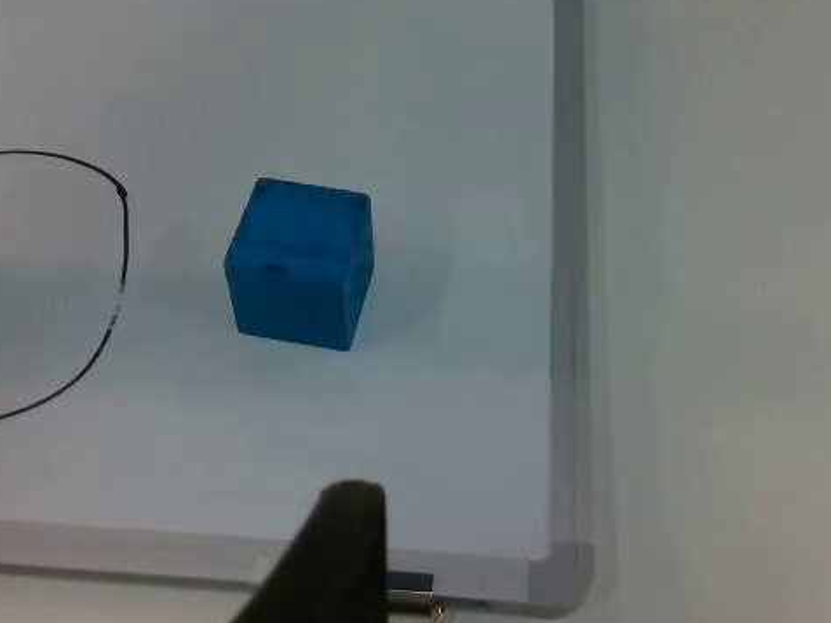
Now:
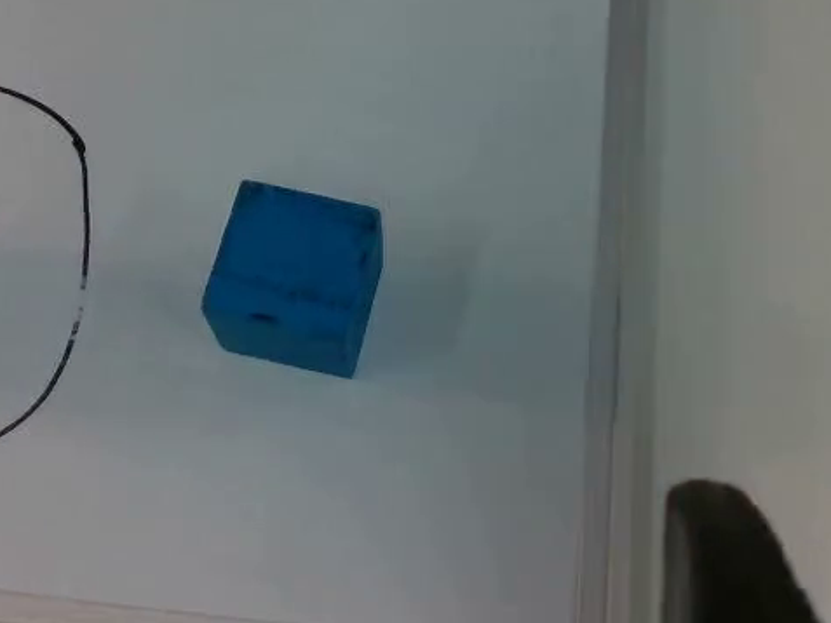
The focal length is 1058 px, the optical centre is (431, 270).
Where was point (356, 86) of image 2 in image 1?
[350, 147]
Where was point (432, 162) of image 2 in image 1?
[414, 197]
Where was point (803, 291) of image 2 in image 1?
[728, 281]
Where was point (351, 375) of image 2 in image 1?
[349, 346]
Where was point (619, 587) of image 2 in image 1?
[587, 502]
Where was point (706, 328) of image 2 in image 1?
[649, 309]
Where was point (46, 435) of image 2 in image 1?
[84, 400]
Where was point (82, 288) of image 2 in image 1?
[120, 291]
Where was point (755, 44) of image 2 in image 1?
[673, 115]
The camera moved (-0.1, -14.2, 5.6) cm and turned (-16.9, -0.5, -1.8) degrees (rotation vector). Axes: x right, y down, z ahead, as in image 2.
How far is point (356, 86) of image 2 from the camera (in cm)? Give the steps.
Match in image 1: (350, 147)
Lens distortion: small
Corrected for the turn = (350, 147) rotated by (16.9, 0.5, 1.8) degrees = (362, -193)
Parallax in y = -193 - 86 = -279 px
Pixels from centre = -193 - 270 = -463 px
Depth = (focal length * move down - pixels from centre * move ahead) / parallax = (1058 * (-14.2) - (-463) * 5.6) / (-279) = (-15023.6 - (-2592.8)) / (-279) = -12430.8 / (-279) = 44.6 cm
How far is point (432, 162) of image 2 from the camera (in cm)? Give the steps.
Match in image 1: (414, 197)
Lens distortion: small
Corrected for the turn = (414, 197) rotated by (16.9, 0.5, 1.8) degrees = (430, -133)
Parallax in y = -133 - 162 = -295 px
Pixels from centre = -133 - 270 = -403 px
Depth = (focal length * move down - pixels from centre * move ahead) / parallax = (1058 * (-14.2) - (-403) * 5.6) / (-295) = (-15023.6 - (-2256.8)) / (-295) = -12766.8 / (-295) = 43.3 cm
